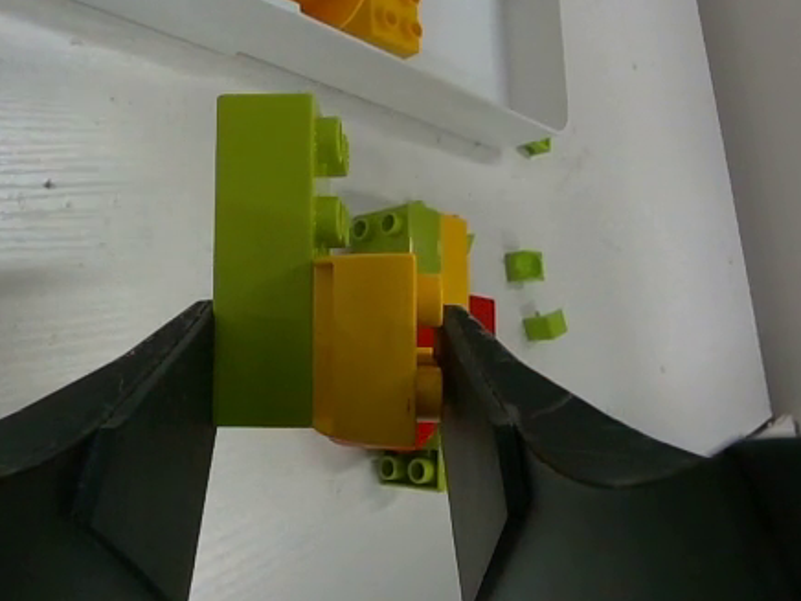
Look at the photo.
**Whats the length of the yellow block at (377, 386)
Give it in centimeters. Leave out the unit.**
3.3

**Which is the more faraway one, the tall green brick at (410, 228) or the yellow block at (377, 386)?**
tall green brick

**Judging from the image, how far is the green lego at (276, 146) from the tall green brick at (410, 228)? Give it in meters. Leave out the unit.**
0.153

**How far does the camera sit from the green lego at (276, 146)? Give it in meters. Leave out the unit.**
0.138

